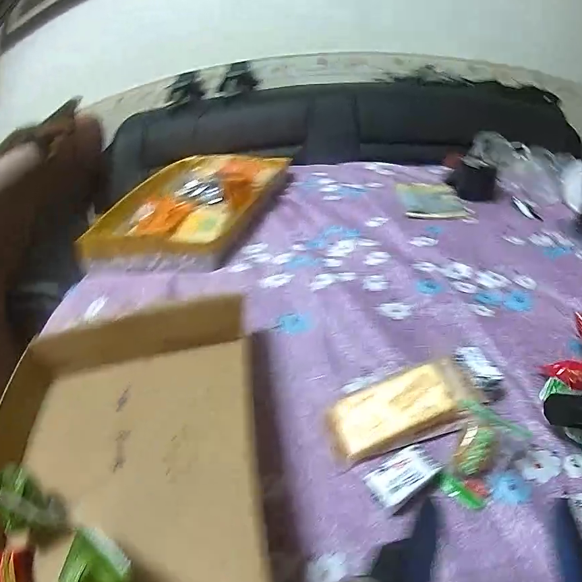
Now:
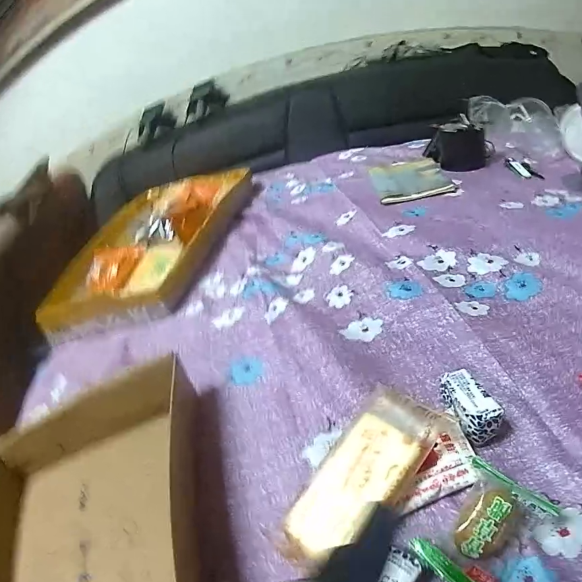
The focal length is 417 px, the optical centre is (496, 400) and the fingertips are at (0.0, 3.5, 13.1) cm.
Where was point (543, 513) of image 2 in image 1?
[524, 450]
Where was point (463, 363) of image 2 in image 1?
[472, 346]
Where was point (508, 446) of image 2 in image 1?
[501, 405]
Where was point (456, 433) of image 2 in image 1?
[468, 388]
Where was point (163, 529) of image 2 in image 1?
[228, 428]
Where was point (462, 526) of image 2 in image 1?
[460, 452]
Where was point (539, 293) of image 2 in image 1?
[532, 308]
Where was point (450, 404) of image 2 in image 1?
[463, 369]
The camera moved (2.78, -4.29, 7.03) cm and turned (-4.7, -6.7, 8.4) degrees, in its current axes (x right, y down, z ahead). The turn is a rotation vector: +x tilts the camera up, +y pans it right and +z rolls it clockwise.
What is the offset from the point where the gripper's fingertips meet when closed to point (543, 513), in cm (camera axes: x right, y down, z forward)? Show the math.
Match in image 1: (524, 450)
Lens distortion: small
Corrected for the turn = (524, 450) rotated by (4.7, 6.7, -8.4) degrees = (578, 408)
Parallax in y = 408 − 513 = -105 px
Pixels from centre = 408 − 400 = 8 px
Depth = (focal length × move down − pixels from centre × move ahead) ÷ parallax = (417 × (-4.29) − 8 × 7.03) ÷ (-105) = (-1788.93 − 56.24) ÷ (-105) = -1845.17 ÷ (-105) = 17.6 cm
Right of the camera ≈ 2.1 cm
Down from the camera ≈ 4.9 cm
From the fingertips = (right, down, depth) − fingertips = (2.1, 4.9, 17.6) − (0.0, 3.5, 13.1) = (2.1, 1.4, 4.5) cm
Is that point where the fingertips would close? no
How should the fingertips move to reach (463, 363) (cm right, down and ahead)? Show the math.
Match in image 1: (472, 346)
Lens distortion: small
Corrected for the turn = (472, 346) rotated by (4.7, 6.7, -8.4) degrees = (510, 311)
Parallax in y = 311 − 363 = -52 px
Pixels from centre = 311 − 400 = -89 px
Depth = (focal length × move down − pixels from centre × move ahead) ÷ parallax = (417 × (-4.29) − (-89) × 7.03) ÷ (-52) = (-1788.93 − (-625.67)) ÷ (-52) = -1163.26 ÷ (-52) = 22.4 cm
Right of the camera = (x − centre x) × depth ÷ focal length = (463 − 496) × 22.4 ÷ 417 = -1.8 cm
Down from the camera = (y − centre y) × depth ÷ focal length = (363 − 400) × 22.4 ÷ 417 = -2.0 cm
From the fingertips = (right, down, depth) − fingertips = (-1.8, -2.0, 22.4) − (0.0, 3.5, 13.1) = (-1.8, -5.5, 9.3) cm
Is that point where the fingertips would close? no
